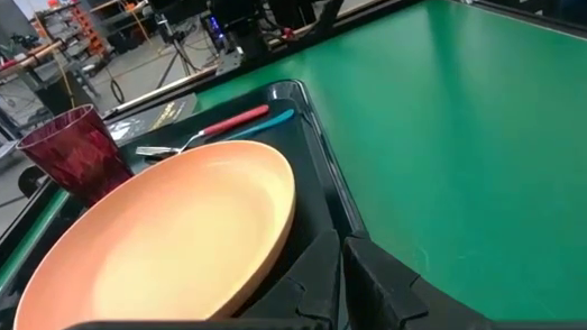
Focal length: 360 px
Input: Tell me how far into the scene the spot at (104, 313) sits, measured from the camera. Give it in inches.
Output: 10.7in.
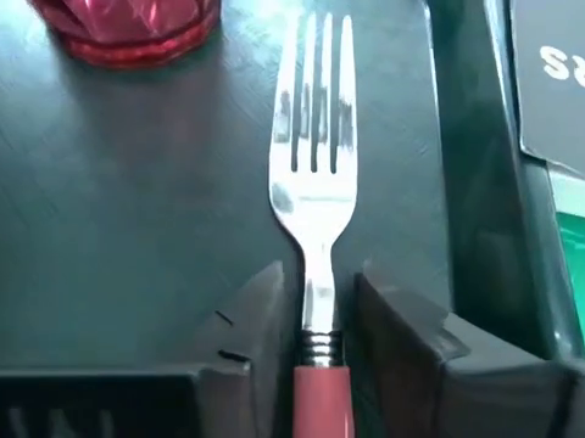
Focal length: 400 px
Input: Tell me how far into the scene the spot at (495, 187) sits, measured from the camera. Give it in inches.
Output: 4.6in.
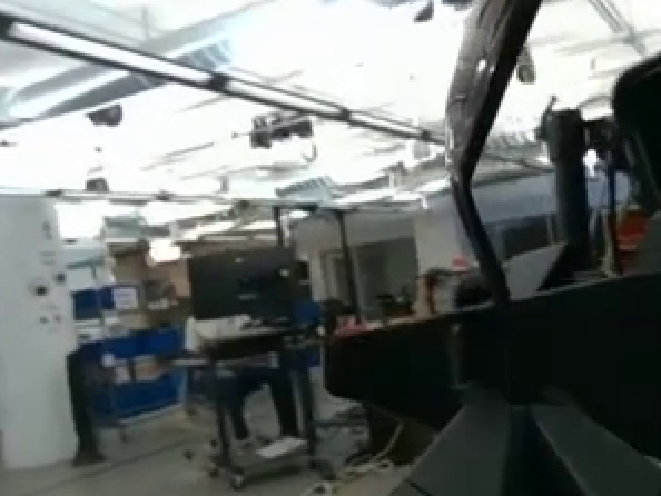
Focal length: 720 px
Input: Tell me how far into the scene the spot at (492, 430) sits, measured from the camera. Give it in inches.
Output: 3.3in.
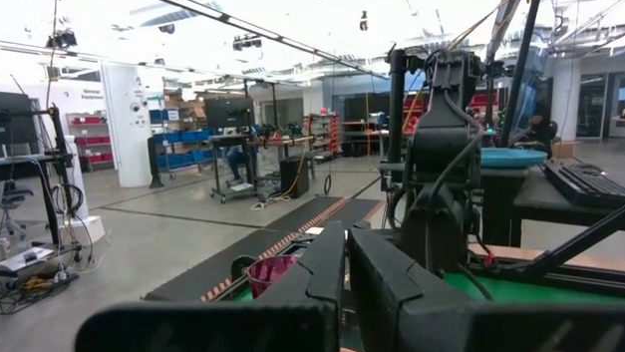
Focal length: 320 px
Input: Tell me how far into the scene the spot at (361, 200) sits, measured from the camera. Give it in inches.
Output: 163.8in.
